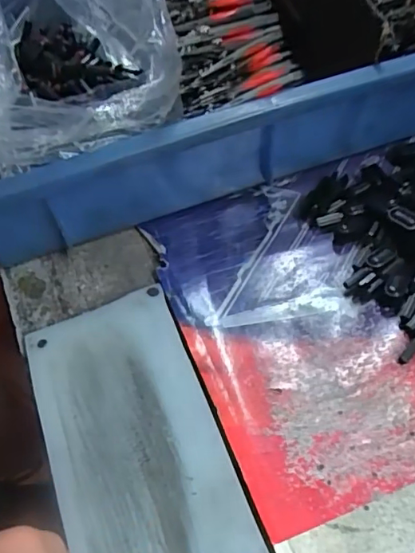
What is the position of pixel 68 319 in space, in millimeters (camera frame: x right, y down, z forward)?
(-91, 29, 346)

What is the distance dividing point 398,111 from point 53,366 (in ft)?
0.975

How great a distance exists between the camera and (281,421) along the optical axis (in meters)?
0.296

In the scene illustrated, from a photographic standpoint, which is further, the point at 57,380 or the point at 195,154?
the point at 195,154

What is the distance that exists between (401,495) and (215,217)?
0.226 metres

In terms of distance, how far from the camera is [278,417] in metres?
0.297

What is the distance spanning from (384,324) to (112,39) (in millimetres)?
284

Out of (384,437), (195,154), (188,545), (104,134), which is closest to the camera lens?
(188,545)

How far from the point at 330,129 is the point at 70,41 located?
25.4 cm

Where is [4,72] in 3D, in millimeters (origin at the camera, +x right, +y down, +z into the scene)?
(-138, -137, 377)

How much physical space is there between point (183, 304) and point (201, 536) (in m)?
0.145

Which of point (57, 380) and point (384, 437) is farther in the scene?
point (57, 380)

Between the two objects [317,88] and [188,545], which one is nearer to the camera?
[188,545]

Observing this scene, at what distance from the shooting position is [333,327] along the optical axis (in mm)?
329

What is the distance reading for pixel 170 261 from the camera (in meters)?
0.367

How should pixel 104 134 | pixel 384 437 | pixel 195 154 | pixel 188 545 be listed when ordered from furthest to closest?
pixel 195 154
pixel 104 134
pixel 384 437
pixel 188 545

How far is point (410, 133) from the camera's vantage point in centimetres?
41.7

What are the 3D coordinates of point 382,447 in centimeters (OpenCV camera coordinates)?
(9.8, 9.6, 28.3)

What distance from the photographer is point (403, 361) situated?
0.309m

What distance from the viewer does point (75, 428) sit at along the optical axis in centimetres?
29.7

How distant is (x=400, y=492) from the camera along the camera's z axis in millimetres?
269

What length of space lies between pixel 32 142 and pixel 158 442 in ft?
0.622

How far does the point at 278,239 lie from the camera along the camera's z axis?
378mm
